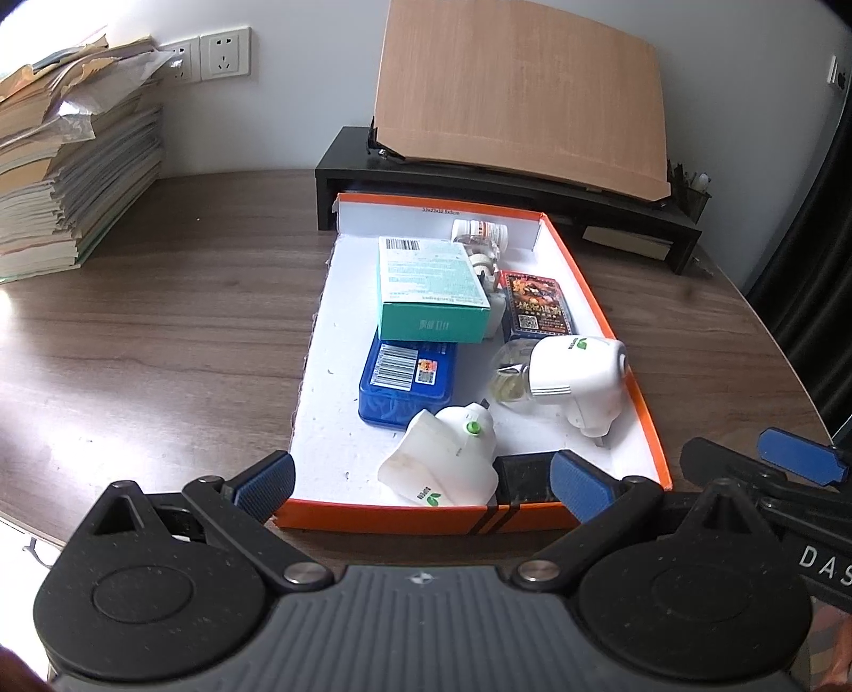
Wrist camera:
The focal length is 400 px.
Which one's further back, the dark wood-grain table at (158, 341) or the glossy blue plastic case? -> The dark wood-grain table
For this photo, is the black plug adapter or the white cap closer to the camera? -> The black plug adapter
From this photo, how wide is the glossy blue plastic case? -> 5.6 cm
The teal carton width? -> 7.0 cm
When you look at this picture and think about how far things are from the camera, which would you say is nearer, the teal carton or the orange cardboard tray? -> The teal carton
